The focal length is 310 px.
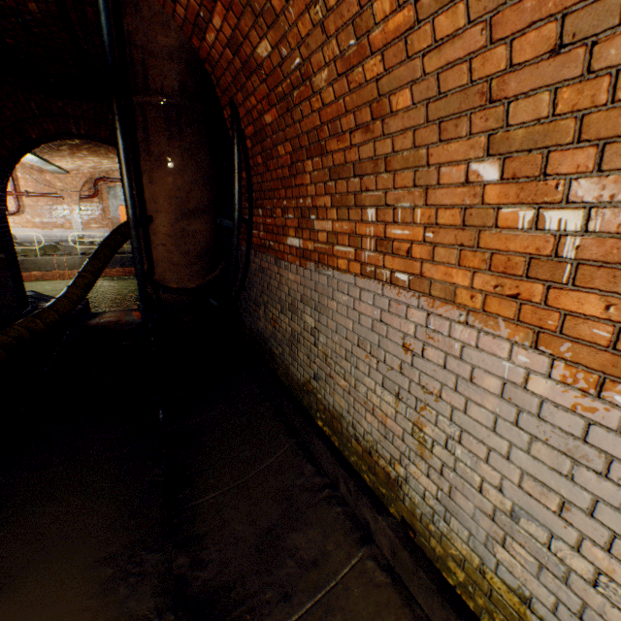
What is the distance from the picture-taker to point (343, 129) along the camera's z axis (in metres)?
2.00

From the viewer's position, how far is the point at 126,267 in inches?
717

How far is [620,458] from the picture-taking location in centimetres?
106

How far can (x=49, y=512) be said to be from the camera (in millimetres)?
2963

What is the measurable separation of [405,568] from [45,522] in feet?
10.5

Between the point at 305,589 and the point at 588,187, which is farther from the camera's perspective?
the point at 305,589

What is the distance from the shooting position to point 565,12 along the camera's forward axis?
931 mm

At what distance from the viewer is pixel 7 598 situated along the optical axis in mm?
2309

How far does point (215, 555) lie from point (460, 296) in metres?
2.71

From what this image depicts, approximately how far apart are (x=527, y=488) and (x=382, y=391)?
0.96 metres

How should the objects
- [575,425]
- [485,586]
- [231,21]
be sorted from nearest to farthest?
[575,425] → [485,586] → [231,21]

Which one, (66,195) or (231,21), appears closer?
(231,21)

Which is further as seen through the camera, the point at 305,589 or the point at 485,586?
the point at 305,589

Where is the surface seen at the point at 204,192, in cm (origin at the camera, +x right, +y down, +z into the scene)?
(-117, -129, 341)

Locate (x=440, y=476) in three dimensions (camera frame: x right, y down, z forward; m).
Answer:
(0.75, 0.97, 1.81)

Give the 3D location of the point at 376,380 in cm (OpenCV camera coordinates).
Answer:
(48, 51, 223)

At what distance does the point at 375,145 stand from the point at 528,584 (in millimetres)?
2328

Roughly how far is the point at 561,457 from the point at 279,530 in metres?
2.24

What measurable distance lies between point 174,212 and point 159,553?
10.5 feet

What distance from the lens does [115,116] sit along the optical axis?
9.09ft

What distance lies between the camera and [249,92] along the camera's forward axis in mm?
2799

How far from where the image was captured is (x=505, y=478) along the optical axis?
1.45 meters

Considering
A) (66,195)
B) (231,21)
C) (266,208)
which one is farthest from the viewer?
(66,195)
